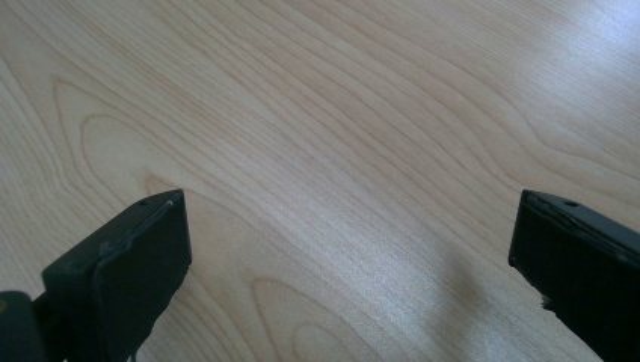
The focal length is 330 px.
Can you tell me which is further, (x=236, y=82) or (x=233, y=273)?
(x=236, y=82)

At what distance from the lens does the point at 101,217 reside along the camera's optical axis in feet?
0.382

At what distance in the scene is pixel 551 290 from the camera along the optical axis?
7.6 centimetres

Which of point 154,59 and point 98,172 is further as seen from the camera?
point 154,59

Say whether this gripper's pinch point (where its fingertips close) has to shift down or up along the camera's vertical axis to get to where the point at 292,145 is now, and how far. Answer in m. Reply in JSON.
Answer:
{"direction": "up", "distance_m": 0.021}

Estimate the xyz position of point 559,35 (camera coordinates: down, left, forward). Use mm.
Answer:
(-76, -125, 169)

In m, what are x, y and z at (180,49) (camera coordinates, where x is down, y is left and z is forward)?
(-0.063, 0.067, 0.157)

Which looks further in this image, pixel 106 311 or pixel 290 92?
pixel 290 92

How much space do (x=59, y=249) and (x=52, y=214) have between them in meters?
0.014

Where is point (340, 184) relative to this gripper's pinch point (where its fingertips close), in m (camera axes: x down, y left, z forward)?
(-0.005, 0.001, 0.013)

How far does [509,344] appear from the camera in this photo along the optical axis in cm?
10.1

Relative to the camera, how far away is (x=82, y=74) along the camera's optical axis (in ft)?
0.485

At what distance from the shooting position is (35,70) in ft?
0.487

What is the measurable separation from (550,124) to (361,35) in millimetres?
96

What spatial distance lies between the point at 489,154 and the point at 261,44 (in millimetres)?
116

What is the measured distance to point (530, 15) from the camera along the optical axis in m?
0.176

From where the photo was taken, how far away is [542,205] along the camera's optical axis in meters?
0.075

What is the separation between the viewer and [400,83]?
0.493 ft

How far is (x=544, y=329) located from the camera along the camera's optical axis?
0.104m

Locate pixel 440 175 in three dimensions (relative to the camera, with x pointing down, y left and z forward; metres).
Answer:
(-0.002, -0.047, 0.129)

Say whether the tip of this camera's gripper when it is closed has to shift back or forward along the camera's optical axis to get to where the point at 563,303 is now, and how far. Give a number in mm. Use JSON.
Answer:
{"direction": "back", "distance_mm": 40}

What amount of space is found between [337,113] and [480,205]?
0.068 metres

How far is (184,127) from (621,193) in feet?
0.577

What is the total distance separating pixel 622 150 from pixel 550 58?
5.5 cm

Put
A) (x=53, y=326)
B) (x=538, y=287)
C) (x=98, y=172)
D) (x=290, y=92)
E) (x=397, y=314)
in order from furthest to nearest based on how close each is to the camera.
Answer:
(x=290, y=92), (x=98, y=172), (x=397, y=314), (x=538, y=287), (x=53, y=326)

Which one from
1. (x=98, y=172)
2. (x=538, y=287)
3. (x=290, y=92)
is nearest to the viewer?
(x=538, y=287)

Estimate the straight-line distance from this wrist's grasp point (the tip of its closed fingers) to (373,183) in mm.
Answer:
19
